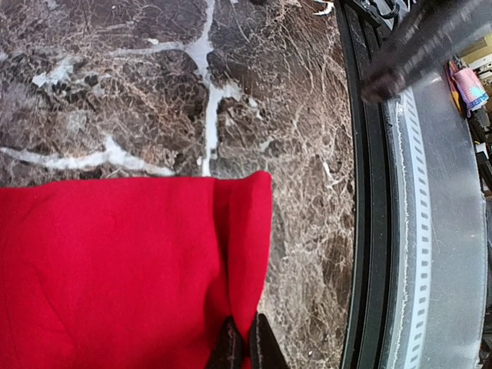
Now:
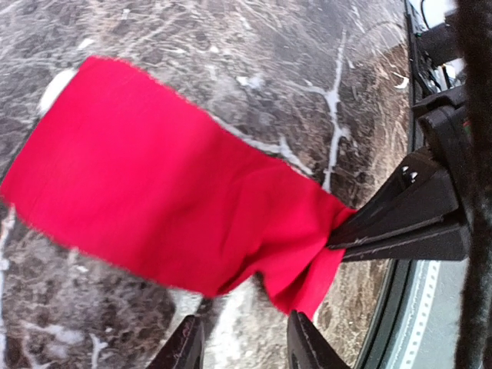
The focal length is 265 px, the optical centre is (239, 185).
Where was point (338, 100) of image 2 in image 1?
[211, 49]
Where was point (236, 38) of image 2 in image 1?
[35, 26]
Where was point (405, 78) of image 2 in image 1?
[329, 3]
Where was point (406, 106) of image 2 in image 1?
[336, 34]
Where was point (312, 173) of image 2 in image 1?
[174, 172]
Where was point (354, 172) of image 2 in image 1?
[258, 145]
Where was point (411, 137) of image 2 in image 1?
[352, 70]
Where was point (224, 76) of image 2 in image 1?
[14, 86]
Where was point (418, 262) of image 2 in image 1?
[400, 230]
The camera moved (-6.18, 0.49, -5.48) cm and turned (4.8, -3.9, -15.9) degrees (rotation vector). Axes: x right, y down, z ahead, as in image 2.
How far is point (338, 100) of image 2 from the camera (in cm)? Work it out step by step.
Match in image 1: (211, 49)
Lens distortion: too large to triangulate
Estimated depth ≈ 18.3 cm
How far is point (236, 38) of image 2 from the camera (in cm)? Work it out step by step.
Match in image 1: (35, 26)
Lens distortion: too large to triangulate
Estimated depth ≈ 14.5 cm
